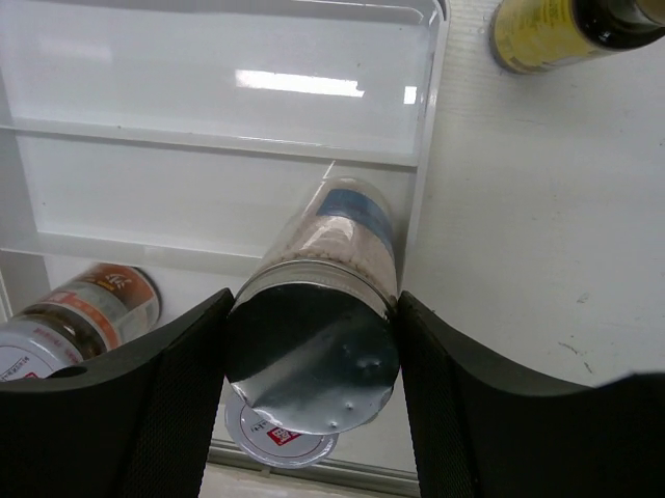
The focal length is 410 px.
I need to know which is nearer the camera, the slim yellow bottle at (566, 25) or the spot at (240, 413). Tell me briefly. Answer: Should be the slim yellow bottle at (566, 25).
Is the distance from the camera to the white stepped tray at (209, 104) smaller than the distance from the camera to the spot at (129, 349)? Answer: no
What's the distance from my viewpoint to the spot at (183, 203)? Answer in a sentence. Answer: The depth is 27.3 cm.
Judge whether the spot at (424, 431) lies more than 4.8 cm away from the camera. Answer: yes
